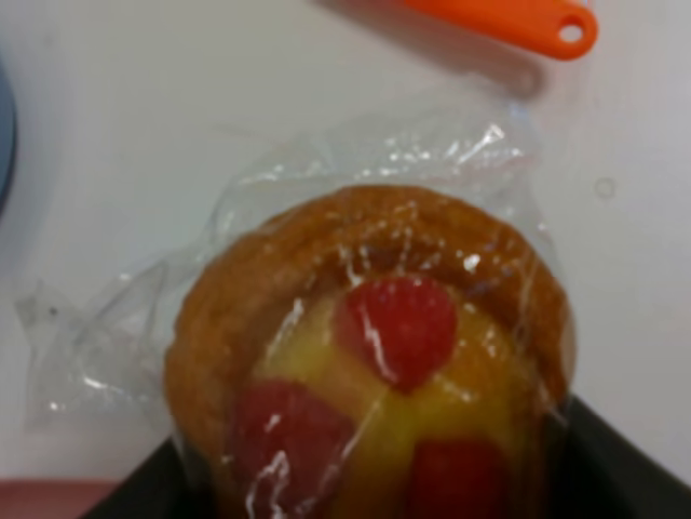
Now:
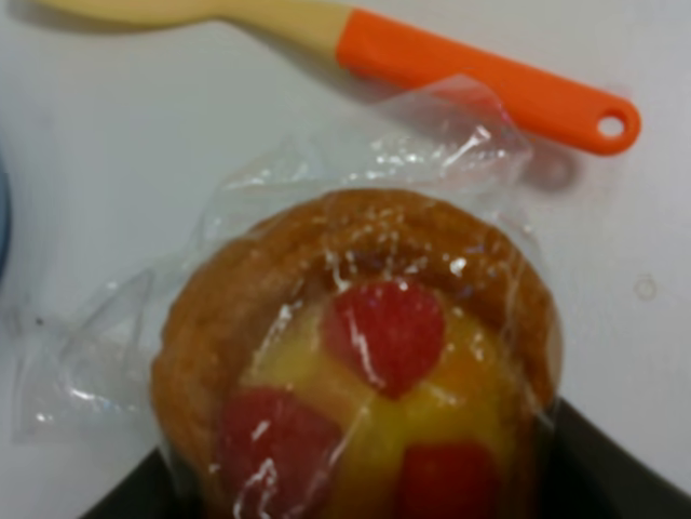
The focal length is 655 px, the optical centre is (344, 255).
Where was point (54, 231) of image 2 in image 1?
[53, 151]
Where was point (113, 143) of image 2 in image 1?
[105, 68]
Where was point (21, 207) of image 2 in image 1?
[21, 129]
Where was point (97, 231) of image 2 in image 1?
[93, 149]
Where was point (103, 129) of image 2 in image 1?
[95, 55]
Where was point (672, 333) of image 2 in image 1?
[605, 222]
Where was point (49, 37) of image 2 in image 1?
out of view
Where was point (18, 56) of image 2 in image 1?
out of view
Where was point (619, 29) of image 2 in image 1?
out of view
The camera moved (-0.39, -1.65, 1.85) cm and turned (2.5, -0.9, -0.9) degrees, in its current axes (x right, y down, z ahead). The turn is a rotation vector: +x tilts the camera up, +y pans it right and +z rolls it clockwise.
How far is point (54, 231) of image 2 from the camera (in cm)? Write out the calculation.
In image 1: (53, 151)
Lens distortion: small
Corrected for the turn = (53, 151) rotated by (-2.5, 0.9, 0.9) degrees = (68, 176)
Disparity in y = 176 - 231 = -55 px
Pixels from centre = 176 - 255 = -79 px
Depth = (focal length × move down - pixels from centre × move ahead) / disparity = (655 × (-1.65) - (-79) × 1.85) / (-55) = (-1080.75 - (-146.15)) / (-55) = -934.6 / (-55) = 17.0 cm
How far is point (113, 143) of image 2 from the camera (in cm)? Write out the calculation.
In image 1: (105, 68)
Lens distortion: small
Corrected for the turn = (105, 68) rotated by (-2.5, 0.9, 0.9) degrees = (122, 96)
Disparity in y = 96 - 143 = -47 px
Pixels from centre = 96 - 255 = -159 px
Depth = (focal length × move down - pixels from centre × move ahead) / disparity = (655 × (-1.65) - (-159) × 1.85) / (-47) = (-1080.75 - (-294.15)) / (-47) = -786.6 / (-47) = 16.7 cm
